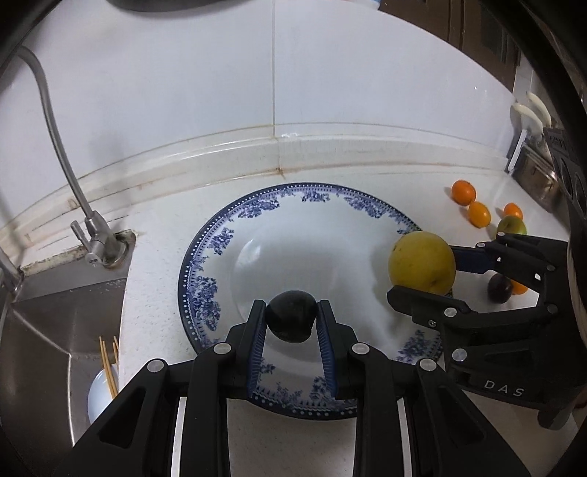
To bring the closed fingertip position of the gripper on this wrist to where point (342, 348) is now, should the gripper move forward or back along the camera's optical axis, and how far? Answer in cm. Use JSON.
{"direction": "back", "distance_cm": 5.4}

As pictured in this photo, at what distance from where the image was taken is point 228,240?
0.188 meters

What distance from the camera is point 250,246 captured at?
18.8 cm

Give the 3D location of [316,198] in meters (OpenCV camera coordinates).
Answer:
(0.026, -0.053, 0.230)

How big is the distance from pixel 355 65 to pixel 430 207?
0.210m

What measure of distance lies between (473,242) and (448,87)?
28.0 cm

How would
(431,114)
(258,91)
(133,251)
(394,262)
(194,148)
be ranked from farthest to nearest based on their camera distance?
(431,114) → (194,148) → (258,91) → (133,251) → (394,262)

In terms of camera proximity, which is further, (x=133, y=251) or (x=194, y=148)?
(x=194, y=148)

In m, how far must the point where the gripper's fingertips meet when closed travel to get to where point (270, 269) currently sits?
0.050

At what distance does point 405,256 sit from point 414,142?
28.9 centimetres

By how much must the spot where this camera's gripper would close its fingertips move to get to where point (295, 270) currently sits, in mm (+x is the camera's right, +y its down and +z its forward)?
(4, -18, 43)

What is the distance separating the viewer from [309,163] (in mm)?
289

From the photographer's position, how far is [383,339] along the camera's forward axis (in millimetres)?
133

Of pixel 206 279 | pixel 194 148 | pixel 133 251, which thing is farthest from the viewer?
pixel 194 148

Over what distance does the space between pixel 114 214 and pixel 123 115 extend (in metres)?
0.132

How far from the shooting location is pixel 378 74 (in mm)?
221

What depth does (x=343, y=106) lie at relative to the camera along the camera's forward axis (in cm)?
25.3

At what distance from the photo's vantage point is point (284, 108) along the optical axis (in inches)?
9.34

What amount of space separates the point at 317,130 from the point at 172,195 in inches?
8.22

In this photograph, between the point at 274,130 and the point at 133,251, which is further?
the point at 274,130

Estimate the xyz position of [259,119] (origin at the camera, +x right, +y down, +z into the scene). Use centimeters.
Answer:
(-3.8, -15.8, 24.0)

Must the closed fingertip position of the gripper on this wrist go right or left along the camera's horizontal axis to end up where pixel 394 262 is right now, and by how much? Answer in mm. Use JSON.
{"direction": "right", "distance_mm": 67}

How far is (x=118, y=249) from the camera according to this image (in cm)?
20.0

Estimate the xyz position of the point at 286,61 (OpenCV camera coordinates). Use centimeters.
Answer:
(-0.5, -21.5, 19.2)

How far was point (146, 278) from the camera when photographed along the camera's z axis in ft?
0.554

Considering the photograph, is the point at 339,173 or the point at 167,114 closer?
the point at 167,114

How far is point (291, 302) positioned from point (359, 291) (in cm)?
7.4
